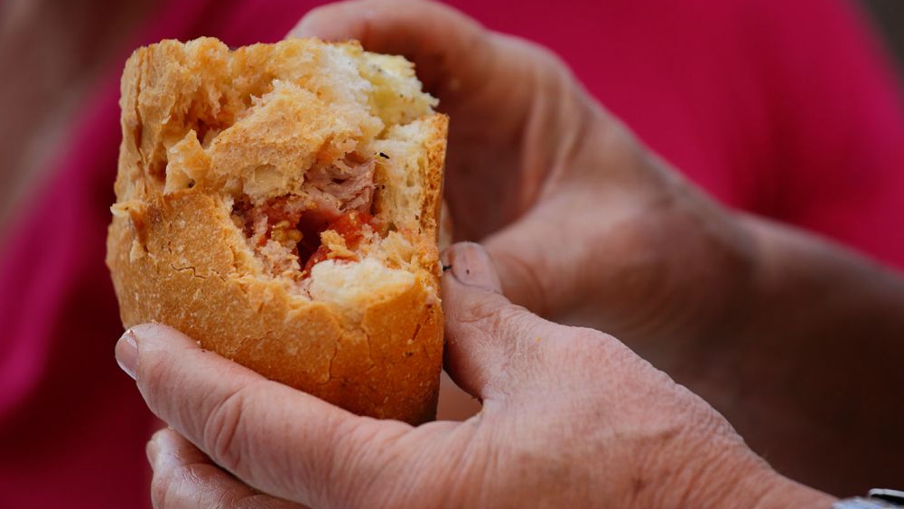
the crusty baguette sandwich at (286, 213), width 90 mm
